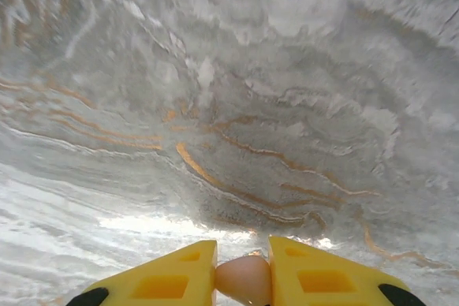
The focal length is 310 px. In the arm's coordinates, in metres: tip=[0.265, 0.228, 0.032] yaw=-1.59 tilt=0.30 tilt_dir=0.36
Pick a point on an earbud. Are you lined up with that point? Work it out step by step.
Earbud: pixel (242, 281)
Going straight down, the gripper lands at: (242, 253)
Gap right in the picture ≈ 0.001 m
Gap up in the picture ≈ -0.004 m
Picture right, in the arm's axes = (cos(yaw), sin(yaw)) = (cos(-1.59), sin(-1.59)) = (-0.019, -1.000)
Picture up, in the arm's axes = (-sin(yaw), cos(yaw)) = (1.000, -0.019)
Move = gap right × picture right + gap up × picture up = 0.001 × (-0.019, -1.000) + (-0.004) × (1.000, -0.019) = (-0.004, -0.001) m
Goal = tip + move = (0.265, 0.228) + (-0.004, -0.001) = (0.261, 0.227) m
Length of the move = √((-0.004)² + (-0.001)²) = 0.004 m
Lined up (within 0.02 m)? 0.004 < 0.02, so yes
